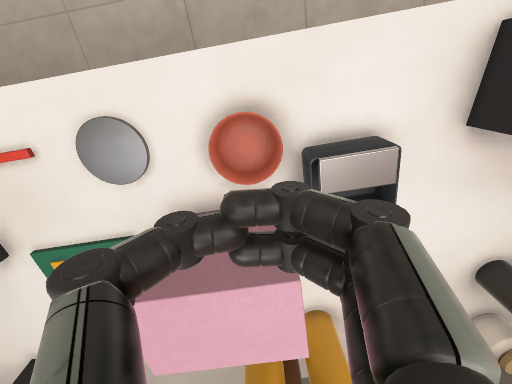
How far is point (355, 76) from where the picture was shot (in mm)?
323

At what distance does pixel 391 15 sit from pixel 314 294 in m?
0.481

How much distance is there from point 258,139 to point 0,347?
0.770 metres

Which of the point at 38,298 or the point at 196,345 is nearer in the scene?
the point at 196,345

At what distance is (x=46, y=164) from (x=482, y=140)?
26.51 inches

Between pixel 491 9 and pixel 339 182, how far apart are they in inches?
11.08

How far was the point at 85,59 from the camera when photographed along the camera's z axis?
3.173 ft

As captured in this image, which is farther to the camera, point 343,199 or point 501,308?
point 501,308

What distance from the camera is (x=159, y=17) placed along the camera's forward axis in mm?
912

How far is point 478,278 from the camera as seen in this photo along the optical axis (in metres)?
0.471

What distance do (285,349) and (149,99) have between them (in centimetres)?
37.0

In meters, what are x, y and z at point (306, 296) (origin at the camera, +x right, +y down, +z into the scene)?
(0.106, 0.220, 0.500)

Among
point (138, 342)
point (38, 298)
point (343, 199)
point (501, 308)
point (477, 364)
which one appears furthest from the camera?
point (501, 308)

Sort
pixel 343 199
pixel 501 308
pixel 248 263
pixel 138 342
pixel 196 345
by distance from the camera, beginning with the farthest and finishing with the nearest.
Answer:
pixel 501 308 > pixel 196 345 > pixel 248 263 > pixel 343 199 > pixel 138 342

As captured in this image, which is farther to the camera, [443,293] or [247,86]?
[247,86]

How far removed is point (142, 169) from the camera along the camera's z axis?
0.366 meters

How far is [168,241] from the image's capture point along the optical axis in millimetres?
90

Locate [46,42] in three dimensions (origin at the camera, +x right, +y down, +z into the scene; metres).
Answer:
(-0.830, -0.592, 0.940)

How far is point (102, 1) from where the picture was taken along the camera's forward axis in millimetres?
888

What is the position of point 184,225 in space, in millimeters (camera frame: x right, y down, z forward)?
(-29, 14, 96)

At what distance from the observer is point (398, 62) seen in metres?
0.317

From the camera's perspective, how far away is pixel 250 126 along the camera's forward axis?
1.123 ft

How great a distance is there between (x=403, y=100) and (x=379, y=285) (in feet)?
1.217
